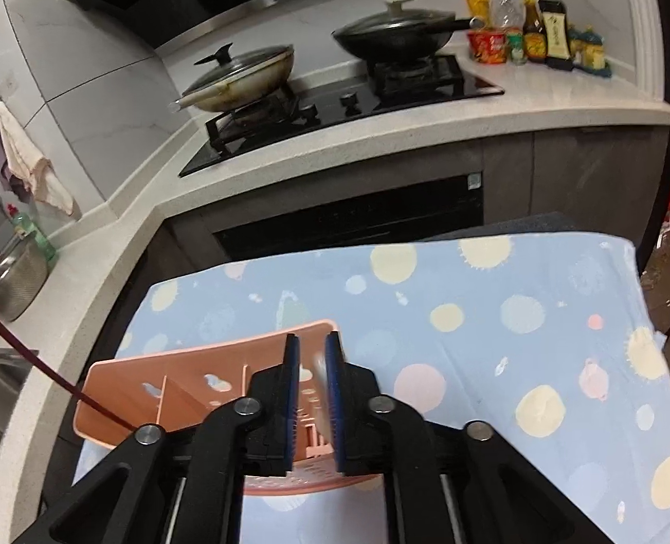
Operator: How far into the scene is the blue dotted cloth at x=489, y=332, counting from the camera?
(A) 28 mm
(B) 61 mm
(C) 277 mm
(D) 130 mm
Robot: C
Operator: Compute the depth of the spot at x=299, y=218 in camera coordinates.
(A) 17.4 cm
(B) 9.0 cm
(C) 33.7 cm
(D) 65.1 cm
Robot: D
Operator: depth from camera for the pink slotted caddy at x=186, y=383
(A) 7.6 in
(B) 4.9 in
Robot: A
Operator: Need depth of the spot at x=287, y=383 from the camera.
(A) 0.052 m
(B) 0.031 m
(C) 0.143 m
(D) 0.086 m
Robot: D
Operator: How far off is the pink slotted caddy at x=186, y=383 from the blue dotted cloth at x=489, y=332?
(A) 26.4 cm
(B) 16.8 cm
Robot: A
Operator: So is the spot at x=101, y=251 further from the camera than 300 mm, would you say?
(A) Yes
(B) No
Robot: A
